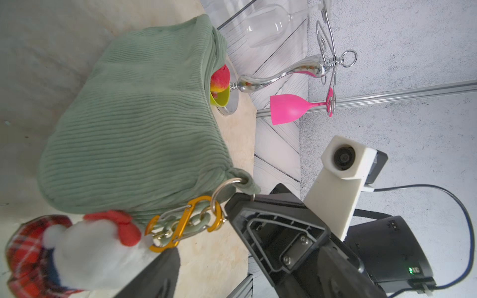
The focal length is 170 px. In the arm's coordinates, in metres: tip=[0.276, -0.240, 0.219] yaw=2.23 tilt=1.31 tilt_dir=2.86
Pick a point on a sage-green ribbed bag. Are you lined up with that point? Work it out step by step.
Sage-green ribbed bag: pixel (139, 129)
Going straight down, the gripper lands at: (40, 225)
Error right in the image ≈ 0.006 m
Error up in the image ≈ 0.079 m
Image right, in the arm's axes = (cos(yaw), sin(yaw)) = (cos(2.23), sin(2.23)) = (-0.612, 0.790)
Image up, in the arm's axes = (-sin(yaw), cos(yaw)) = (-0.790, -0.612)
Move = error right × image right + error up × image up = 0.006 × (-0.612, 0.790) + 0.079 × (-0.790, -0.612) = (-0.066, -0.044) m
Target = tip + move = (0.276, -0.240) + (-0.066, -0.044) = (0.210, -0.284) m
Length of the move = √((-0.066)² + (-0.044)²) = 0.079 m
Lined up (within 0.02 m)? 0.079 ≥ 0.02, so no
